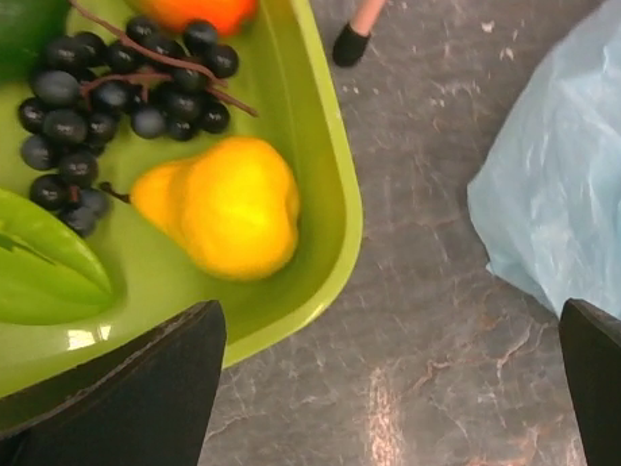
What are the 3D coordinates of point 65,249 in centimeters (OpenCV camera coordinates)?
(-11.3, 0.8, 29.4)

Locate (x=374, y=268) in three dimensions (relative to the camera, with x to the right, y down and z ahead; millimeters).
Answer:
(41, 22, 362)

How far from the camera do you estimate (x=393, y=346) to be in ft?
1.159

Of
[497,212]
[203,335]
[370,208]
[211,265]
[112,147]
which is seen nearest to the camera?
[203,335]

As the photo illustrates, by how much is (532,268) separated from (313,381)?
0.141 meters

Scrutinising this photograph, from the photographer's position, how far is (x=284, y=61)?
1.086 feet

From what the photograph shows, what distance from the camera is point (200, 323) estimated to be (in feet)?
0.439

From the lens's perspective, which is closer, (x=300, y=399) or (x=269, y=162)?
(x=269, y=162)

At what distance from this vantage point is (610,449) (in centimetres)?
10.5

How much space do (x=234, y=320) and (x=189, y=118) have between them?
111 mm

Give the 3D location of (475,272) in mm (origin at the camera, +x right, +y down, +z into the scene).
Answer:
(109, 26, 373)

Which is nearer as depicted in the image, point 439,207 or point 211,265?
point 211,265

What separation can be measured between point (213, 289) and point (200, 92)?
106 millimetres

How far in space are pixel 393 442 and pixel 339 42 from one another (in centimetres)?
24.8

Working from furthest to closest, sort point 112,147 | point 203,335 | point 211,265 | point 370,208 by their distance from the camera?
point 370,208
point 112,147
point 211,265
point 203,335

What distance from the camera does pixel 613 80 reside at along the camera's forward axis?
1.003 ft

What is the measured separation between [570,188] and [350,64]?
6.51 inches

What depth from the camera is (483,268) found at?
37.4 centimetres

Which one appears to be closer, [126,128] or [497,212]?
[497,212]

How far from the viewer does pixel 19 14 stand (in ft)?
0.981

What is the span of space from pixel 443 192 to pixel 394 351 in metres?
0.110

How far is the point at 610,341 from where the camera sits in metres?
0.107

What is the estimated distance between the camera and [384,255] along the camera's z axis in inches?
14.36
